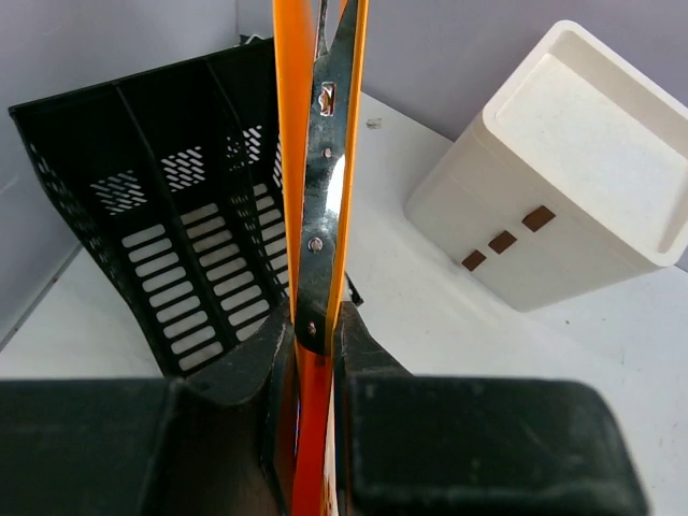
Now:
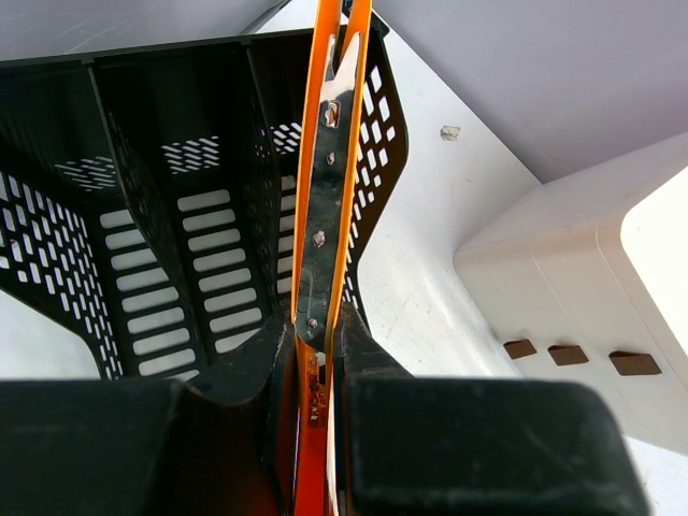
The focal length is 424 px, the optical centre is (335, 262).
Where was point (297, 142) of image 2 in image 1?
[259, 148]
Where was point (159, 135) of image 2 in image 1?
[159, 148]
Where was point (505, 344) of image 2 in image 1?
[463, 263]
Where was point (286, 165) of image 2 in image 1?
[256, 173]
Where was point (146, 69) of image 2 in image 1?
[147, 87]
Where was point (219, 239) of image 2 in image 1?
[217, 236]
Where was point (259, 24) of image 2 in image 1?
hidden
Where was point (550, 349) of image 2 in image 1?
[489, 244]
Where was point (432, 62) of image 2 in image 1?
hidden
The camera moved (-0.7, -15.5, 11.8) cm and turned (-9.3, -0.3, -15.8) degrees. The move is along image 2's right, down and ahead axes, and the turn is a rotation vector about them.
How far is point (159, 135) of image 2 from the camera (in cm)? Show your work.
In image 1: (159, 148)
Lens distortion: small
Corrected for the turn = (159, 148) rotated by (9.3, 0.3, 15.8) degrees = (200, 24)
Disparity in y = 24 − 135 = -111 px
Pixels from centre = 24 − 262 = -238 px
Depth = (focal length × move down − pixels from centre × move ahead) / disparity = (424 × (-15.5) − (-238) × 11.8) / (-111) = (-6572 − (-2808.4)) / (-111) = -3763.6 / (-111) = 33.9 cm
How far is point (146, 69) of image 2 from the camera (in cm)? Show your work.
In image 1: (147, 87)
Lens distortion: small
Corrected for the turn = (147, 87) rotated by (9.3, 0.3, 15.8) degrees = (201, -50)
Disparity in y = -50 − 69 = -119 px
Pixels from centre = -50 − 262 = -312 px
Depth = (focal length × move down − pixels from centre × move ahead) / disparity = (424 × (-15.5) − (-312) × 11.8) / (-119) = (-6572 − (-3681.6)) / (-119) = -2890.4 / (-119) = 24.3 cm
